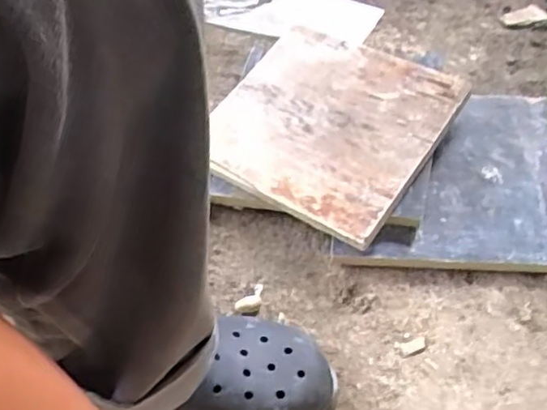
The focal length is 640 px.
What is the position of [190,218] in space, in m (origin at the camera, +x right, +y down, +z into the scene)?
(-0.038, 0.006, 0.297)

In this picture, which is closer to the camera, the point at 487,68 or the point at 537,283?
the point at 537,283

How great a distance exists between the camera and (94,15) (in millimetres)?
178

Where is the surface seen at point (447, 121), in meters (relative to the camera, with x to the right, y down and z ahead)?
(0.195, -0.093, 0.710)

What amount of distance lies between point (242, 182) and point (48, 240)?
0.46 metres

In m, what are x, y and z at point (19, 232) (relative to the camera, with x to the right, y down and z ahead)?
(-0.091, 0.010, 0.227)

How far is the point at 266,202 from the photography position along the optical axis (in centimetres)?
69.3

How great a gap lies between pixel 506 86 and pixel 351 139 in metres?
0.28

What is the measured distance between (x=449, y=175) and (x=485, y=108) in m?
0.12

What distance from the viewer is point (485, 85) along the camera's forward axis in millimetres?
849

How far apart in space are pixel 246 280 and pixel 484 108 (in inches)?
14.33

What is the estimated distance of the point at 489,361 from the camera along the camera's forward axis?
0.60m

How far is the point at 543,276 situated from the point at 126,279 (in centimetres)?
46.3

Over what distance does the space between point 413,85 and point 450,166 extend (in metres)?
0.11

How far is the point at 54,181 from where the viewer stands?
0.20m

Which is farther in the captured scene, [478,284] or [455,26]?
[455,26]

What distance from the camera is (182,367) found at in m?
0.45

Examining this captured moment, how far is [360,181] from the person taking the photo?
0.67 m

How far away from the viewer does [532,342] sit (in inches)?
24.03

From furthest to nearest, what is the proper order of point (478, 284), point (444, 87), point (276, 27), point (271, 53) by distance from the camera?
point (276, 27) > point (271, 53) > point (444, 87) > point (478, 284)

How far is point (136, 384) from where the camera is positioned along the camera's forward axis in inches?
16.19

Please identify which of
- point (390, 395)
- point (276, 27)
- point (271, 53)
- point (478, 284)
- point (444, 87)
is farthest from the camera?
point (276, 27)
